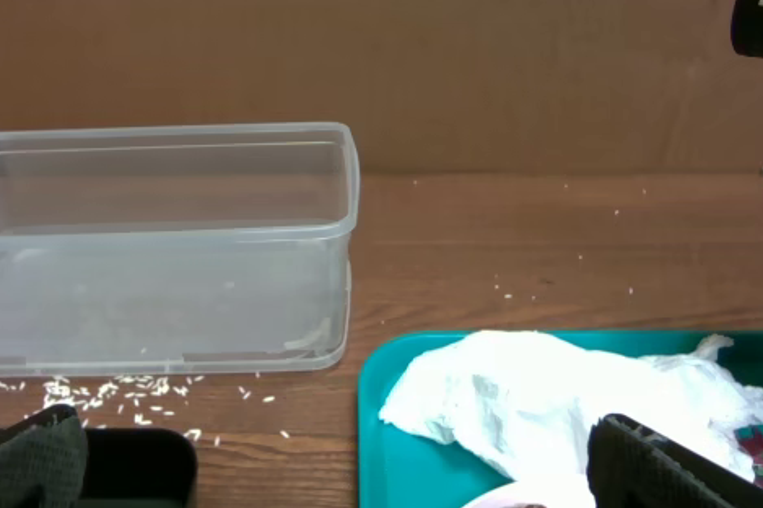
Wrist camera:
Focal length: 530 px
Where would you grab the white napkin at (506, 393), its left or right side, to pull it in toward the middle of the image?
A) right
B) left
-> B)
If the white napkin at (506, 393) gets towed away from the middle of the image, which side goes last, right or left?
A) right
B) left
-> B)
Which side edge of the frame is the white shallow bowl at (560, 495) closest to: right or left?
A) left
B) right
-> B)
